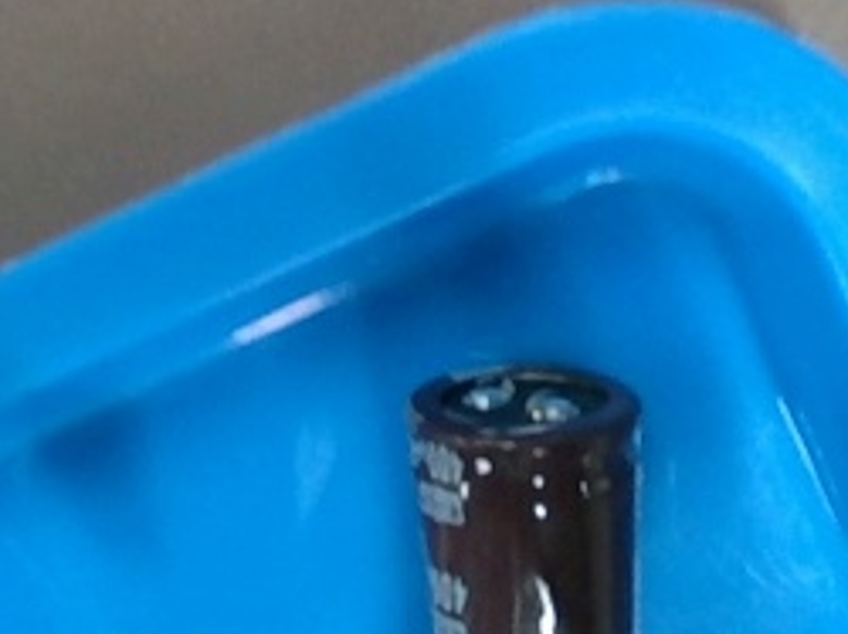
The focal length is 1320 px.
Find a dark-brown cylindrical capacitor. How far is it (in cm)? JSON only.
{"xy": [524, 452], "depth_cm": 15.3}
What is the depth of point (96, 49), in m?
0.176
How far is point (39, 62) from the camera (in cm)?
17.7
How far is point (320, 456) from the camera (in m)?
0.184
